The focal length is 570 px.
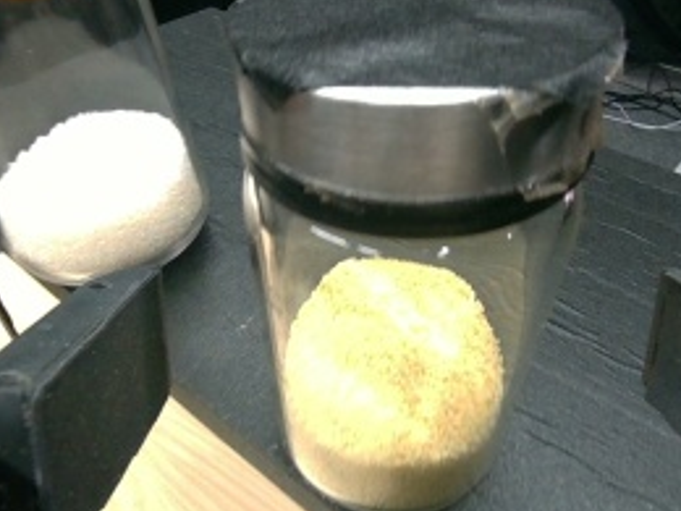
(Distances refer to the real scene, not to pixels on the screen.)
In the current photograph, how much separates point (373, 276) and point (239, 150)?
17.9cm

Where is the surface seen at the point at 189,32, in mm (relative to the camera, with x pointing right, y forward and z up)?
(-90, 343, 134)

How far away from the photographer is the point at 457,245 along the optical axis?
77 millimetres

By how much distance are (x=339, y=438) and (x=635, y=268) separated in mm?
133

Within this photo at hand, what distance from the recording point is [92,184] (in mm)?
160

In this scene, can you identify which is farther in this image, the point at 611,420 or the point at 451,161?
the point at 611,420

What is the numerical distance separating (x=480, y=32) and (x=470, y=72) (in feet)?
0.035

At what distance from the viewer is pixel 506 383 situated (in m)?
0.110

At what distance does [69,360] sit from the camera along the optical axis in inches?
2.64

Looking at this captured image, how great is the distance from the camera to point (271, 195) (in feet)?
0.276

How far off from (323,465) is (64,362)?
0.241 feet

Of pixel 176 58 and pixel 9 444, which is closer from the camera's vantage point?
pixel 9 444

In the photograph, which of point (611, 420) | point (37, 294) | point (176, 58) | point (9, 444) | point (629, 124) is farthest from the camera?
point (629, 124)

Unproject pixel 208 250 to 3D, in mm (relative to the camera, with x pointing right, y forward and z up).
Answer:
(-46, 201, 2)

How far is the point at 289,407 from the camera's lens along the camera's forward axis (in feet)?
0.401

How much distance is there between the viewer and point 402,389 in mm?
100

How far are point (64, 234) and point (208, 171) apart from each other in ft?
0.264

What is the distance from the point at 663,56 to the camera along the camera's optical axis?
192.3cm

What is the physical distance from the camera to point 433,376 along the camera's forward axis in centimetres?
9.8

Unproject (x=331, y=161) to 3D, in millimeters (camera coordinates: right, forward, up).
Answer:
(-1, 71, 12)

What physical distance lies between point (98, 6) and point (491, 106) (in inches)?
4.48

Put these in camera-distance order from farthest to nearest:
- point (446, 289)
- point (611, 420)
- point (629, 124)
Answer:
point (629, 124) > point (611, 420) > point (446, 289)

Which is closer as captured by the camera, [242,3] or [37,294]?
[242,3]
